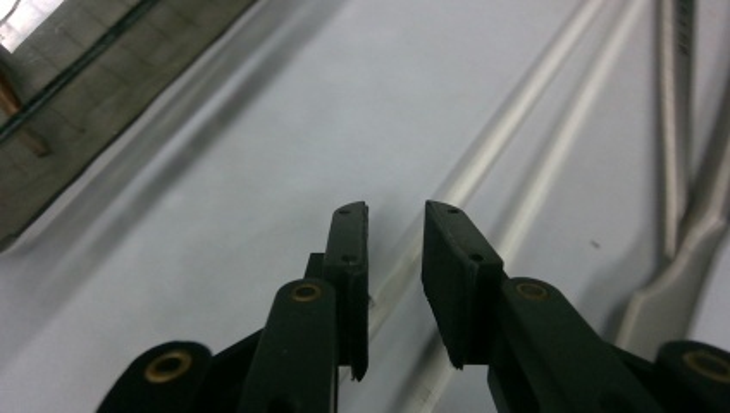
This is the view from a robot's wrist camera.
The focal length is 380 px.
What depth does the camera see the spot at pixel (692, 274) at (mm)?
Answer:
Looks like 120 mm.
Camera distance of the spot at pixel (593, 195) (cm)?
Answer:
That's 12.6 cm.
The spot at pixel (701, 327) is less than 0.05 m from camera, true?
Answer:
No
